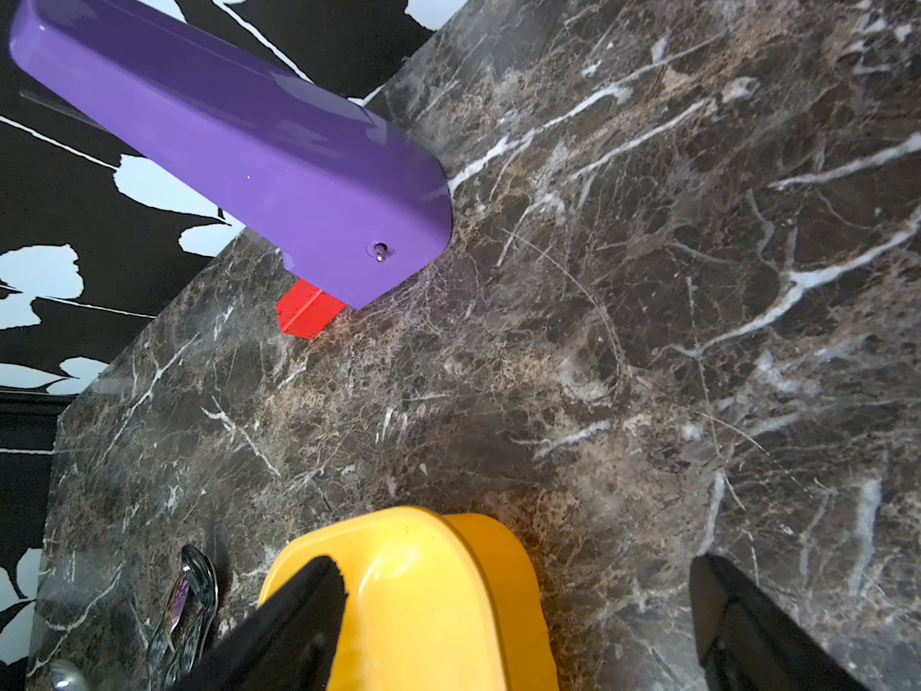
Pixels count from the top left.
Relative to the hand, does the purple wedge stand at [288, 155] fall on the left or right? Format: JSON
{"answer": "left"}
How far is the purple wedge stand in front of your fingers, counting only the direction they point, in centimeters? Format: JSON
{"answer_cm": 16.8}
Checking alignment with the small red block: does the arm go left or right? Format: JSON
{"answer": "left"}
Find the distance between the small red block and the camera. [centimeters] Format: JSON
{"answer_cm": 32.7}
